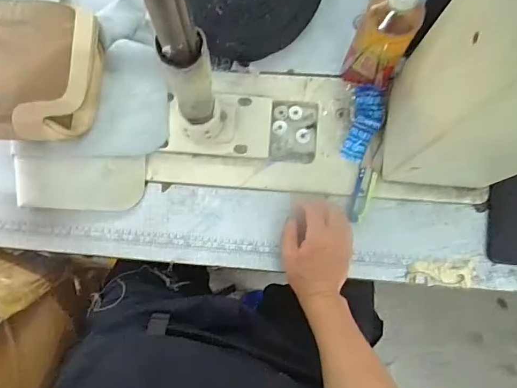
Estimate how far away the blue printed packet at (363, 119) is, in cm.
58.5
